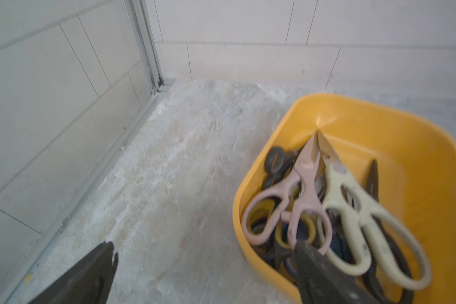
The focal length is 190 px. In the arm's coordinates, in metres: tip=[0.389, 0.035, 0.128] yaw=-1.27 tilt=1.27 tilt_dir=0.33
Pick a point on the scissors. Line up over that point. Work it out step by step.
Scissors: at (306, 195)
Going straight down, the gripper lands at: (216, 297)
Error right in the picture ≈ 0.094 m
Error up in the picture ≈ 0.068 m
Picture right, in the arm's axes = (cos(yaw), sin(yaw)) = (cos(-1.27), sin(-1.27)) = (0.296, -0.955)
Picture up, in the arm's axes = (-sin(yaw), cos(yaw)) = (0.955, 0.296)
Move = error right × picture right + error up × picture up = 0.094 × (0.296, -0.955) + 0.068 × (0.955, 0.296) = (0.093, -0.070) m
Target = tip + move = (0.389, 0.035) + (0.093, -0.070) = (0.482, -0.035) m
Distance to move = √(0.093² + (-0.070)²) = 0.116 m
Lined up already (within 0.02 m)? 0.116 ≥ 0.02, so no
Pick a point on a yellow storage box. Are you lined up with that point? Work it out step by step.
Yellow storage box: at (429, 153)
Going straight down, the gripper lands at: (216, 297)
Error right in the picture ≈ 0.248 m
Error up in the picture ≈ 0.114 m
Picture right, in the arm's axes = (cos(yaw), sin(yaw)) = (cos(-1.27), sin(-1.27)) = (0.296, -0.955)
Picture up, in the arm's axes = (-sin(yaw), cos(yaw)) = (0.955, 0.296)
Move = error right × picture right + error up × picture up = 0.248 × (0.296, -0.955) + 0.114 × (0.955, 0.296) = (0.182, -0.203) m
Target = tip + move = (0.389, 0.035) + (0.182, -0.203) = (0.571, -0.168) m
Distance to move = √(0.182² + (-0.203)²) = 0.273 m
Lined up (within 0.02 m)? 0.273 ≥ 0.02, so no
